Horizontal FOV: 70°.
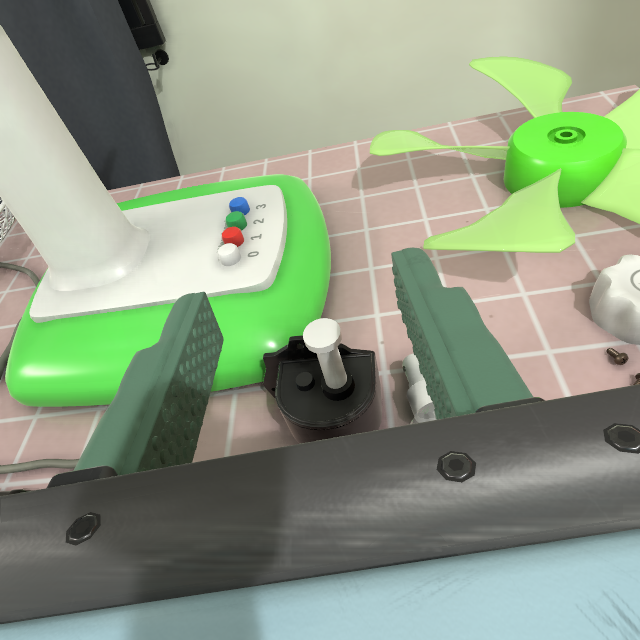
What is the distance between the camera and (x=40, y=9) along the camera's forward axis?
721mm

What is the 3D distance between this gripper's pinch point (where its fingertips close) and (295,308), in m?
0.141

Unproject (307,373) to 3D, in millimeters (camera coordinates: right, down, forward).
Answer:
(-7, 28, 240)

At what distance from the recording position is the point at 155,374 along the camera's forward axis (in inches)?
4.44

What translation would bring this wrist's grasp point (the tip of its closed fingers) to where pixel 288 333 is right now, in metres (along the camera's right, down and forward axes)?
(-0.014, 0.016, 0.131)

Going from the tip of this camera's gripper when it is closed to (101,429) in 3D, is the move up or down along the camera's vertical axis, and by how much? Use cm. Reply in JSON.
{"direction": "down", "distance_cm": 3.1}

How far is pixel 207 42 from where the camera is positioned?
2.815ft

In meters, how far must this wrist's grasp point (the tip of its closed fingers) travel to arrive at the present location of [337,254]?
0.218

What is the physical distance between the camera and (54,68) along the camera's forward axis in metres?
0.763

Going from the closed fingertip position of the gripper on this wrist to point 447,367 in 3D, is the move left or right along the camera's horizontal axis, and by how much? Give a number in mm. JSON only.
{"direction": "right", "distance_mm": 31}

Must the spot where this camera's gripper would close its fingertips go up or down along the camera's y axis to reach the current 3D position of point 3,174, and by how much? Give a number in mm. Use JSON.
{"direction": "up", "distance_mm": 79}

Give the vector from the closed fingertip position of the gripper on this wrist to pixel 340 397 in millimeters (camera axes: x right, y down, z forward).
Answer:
(16, 46, 76)

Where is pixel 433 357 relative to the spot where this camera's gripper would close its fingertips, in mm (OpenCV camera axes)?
(30, 15, -55)

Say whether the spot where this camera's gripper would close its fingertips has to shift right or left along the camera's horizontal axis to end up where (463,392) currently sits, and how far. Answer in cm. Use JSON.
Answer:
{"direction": "right", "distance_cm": 3.3}

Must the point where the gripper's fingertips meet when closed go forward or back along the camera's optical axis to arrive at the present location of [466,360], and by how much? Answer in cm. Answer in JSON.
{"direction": "back", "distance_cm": 6.0}

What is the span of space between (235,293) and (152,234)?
0.353 ft

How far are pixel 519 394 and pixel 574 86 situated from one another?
3.493 feet

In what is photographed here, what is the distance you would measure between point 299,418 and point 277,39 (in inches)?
33.44

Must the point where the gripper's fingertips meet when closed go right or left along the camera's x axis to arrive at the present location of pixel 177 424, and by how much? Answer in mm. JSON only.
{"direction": "left", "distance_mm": 29}

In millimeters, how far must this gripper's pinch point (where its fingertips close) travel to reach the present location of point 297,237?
187
